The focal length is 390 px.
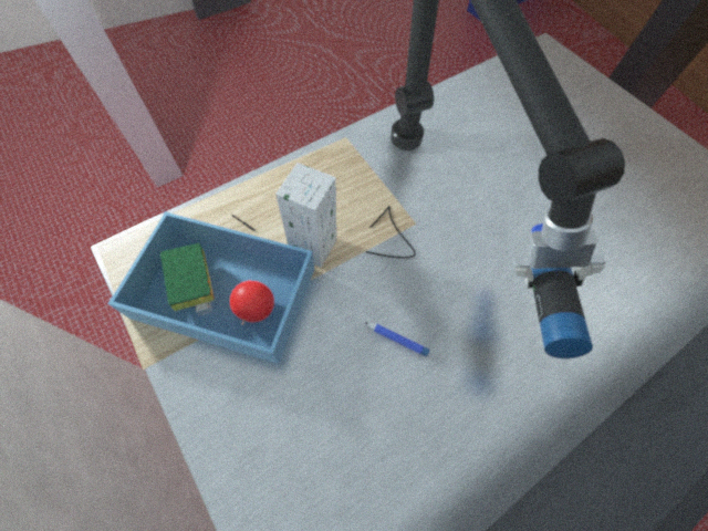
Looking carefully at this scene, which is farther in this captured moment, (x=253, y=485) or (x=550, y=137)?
(x=253, y=485)

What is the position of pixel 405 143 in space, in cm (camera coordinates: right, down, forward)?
(12.1, -28.8, 92.6)

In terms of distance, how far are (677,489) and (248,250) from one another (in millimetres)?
713

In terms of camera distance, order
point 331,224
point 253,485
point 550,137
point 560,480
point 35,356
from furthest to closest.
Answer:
1. point 35,356
2. point 331,224
3. point 253,485
4. point 560,480
5. point 550,137

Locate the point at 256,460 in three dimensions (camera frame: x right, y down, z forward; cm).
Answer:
(-15.9, 31.7, 63.8)

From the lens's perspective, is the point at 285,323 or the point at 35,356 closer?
the point at 285,323

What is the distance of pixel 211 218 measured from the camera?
846mm

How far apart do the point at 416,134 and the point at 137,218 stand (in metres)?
1.47

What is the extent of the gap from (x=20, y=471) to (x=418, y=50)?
965mm

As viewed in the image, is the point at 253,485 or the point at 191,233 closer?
the point at 253,485

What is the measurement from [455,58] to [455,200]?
196.2 cm

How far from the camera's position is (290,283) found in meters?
0.78

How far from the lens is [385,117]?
3.278 feet

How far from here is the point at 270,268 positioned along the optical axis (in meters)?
0.79

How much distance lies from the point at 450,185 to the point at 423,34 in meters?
0.32

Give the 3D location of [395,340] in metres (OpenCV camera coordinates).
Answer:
(0.076, 0.137, 0.724)

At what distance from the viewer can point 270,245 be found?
0.74 m

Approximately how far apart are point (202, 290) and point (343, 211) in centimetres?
33.6

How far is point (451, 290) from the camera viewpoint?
2.581 ft

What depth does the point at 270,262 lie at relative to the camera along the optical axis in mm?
798

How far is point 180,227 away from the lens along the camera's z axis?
789 millimetres

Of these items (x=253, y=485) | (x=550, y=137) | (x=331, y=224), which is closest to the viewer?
(x=550, y=137)

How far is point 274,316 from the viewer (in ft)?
2.45
